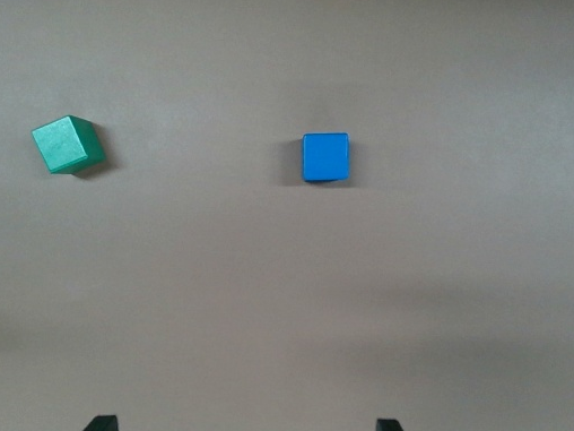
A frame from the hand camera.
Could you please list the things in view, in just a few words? Green cube, blue cube, two dark gripper tips, grey surface
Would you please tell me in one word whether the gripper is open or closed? Open
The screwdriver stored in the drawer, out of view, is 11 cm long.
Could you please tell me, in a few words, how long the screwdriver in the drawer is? 11 cm
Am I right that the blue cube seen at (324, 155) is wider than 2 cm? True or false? True
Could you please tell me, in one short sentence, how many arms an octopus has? An octopus has eight arms.
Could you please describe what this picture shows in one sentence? Two cubes, one green and one blue, rest apart on a plain grey surface, with two dark gripper tips visible at the bottom edge.
